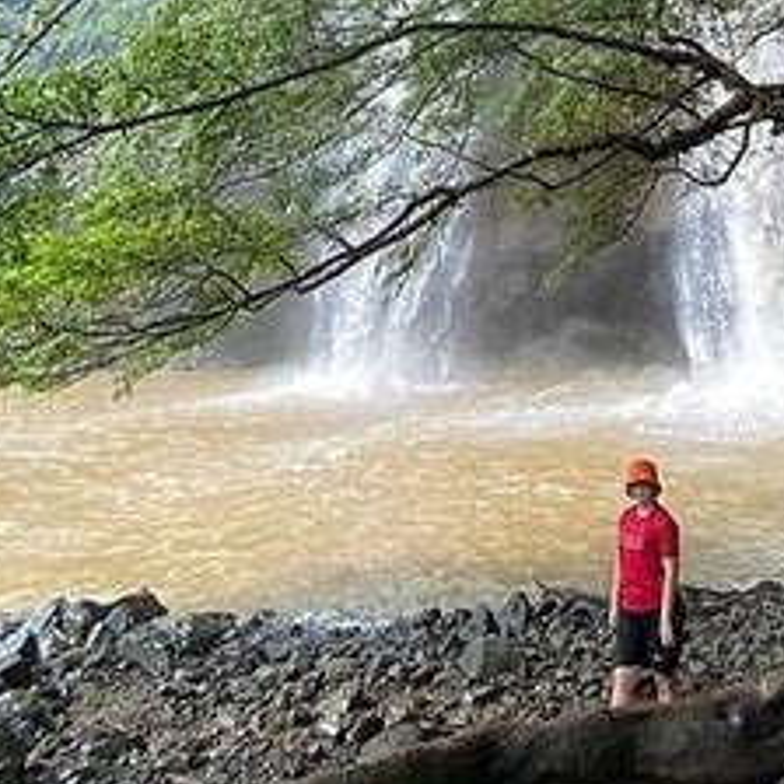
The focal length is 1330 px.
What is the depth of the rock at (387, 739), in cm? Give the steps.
Endpoints: (358, 755), (422, 731)
True size: about 26.7 cm
Apparent size = sqrt((422 - 358)^2 + (755 - 731)^2) = 68 px
Depth = focal length * true size / apparent size = 1330 * 26.7 / 68 = 522.2 cm
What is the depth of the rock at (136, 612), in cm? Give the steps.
Endpoints: (106, 619), (160, 600)
True size: about 32.8 cm
Apparent size = sqrt((160 - 106)^2 + (619 - 600)^2) = 57 px
Depth = focal length * true size / apparent size = 1330 * 32.8 / 57 = 765.3 cm
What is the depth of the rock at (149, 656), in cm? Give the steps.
Endpoints: (123, 636), (172, 671)
True size: about 31.0 cm
Apparent size = sqrt((172 - 123)^2 + (671 - 636)^2) = 60 px
Depth = focal length * true size / apparent size = 1330 * 31.0 / 60 = 687.2 cm
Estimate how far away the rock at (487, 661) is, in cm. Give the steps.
Endpoints: (459, 660), (523, 660)
True size: about 30.5 cm
Apparent size = 523 - 459 = 64 px
Depth = focal length * true size / apparent size = 1330 * 30.5 / 64 = 633.8 cm
